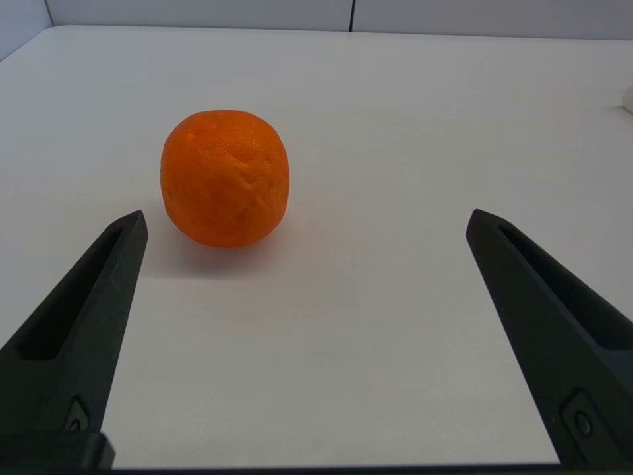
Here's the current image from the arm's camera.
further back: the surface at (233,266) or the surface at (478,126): the surface at (478,126)
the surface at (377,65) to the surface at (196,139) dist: 349 millimetres
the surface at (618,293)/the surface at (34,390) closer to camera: the surface at (34,390)
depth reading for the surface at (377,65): 494 millimetres
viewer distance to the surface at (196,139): 205 millimetres
